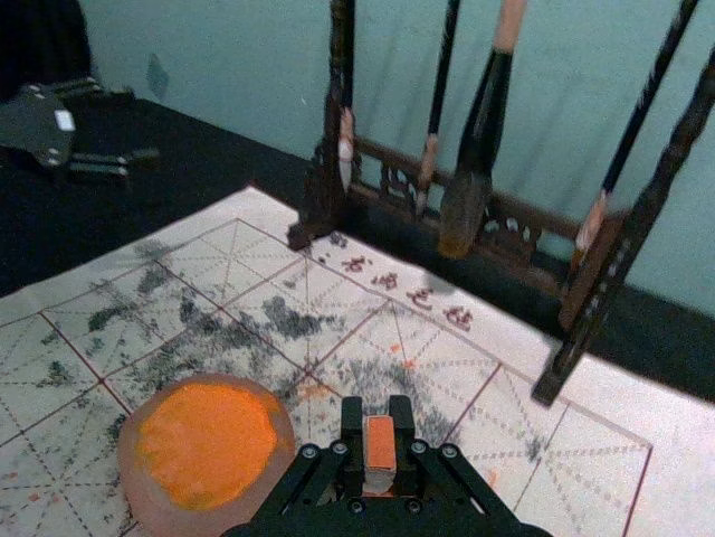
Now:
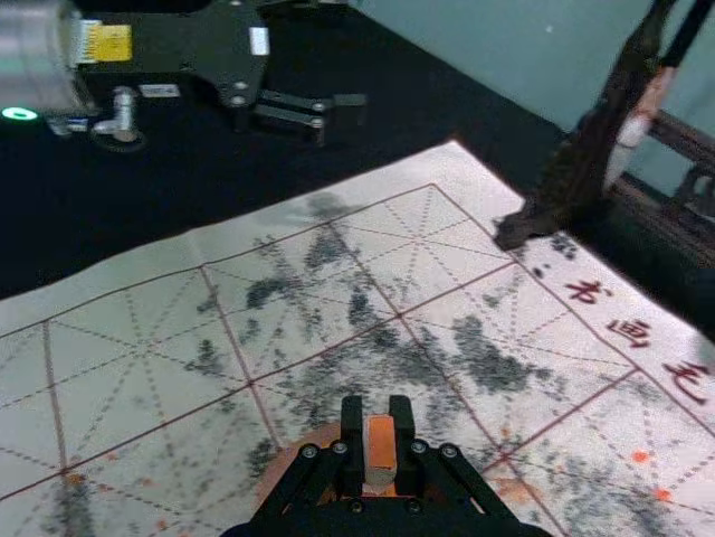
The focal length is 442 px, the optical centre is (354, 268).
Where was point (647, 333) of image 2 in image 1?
[395, 279]
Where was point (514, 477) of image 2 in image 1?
[316, 383]
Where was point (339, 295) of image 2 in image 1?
[170, 306]
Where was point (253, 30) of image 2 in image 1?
[58, 113]
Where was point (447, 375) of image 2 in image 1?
[261, 336]
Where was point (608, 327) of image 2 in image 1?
[371, 281]
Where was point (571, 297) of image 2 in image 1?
[345, 269]
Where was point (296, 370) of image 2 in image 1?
[141, 363]
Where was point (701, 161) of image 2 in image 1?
[383, 160]
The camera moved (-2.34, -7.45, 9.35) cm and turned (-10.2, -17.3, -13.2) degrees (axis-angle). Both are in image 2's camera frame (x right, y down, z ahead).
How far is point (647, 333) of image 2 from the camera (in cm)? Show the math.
Same point in image 1: (395, 279)
Lens distortion: small
With the camera's turn undone = (395, 279) rotated by (10.2, 17.3, 13.2) degrees = (544, 224)
Shift in y = 224 - 333 = -109 px
Pixels from centre = 224 - 268 = -44 px
Depth = (focal length × move down - pixels from centre × move ahead) / shift = (442 × (-7.45) - (-44) × 9.35) / (-109) = (-3292.9 - (-411.4)) / (-109) = -2881.5 / (-109) = 26.4 cm
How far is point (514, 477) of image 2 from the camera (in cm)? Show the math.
Same point in image 1: (316, 383)
Lens distortion: small
With the camera's turn undone = (316, 383) rotated by (10.2, 17.3, 13.2) degrees = (433, 307)
Shift in y = 307 - 477 = -170 px
Pixels from centre = 307 - 268 = 39 px
Depth = (focal length × move down - pixels from centre × move ahead) / shift = (442 × (-7.45) - 39 × 9.35) / (-170) = (-3292.9 - 364.65) / (-170) = -3657.55 / (-170) = 21.5 cm
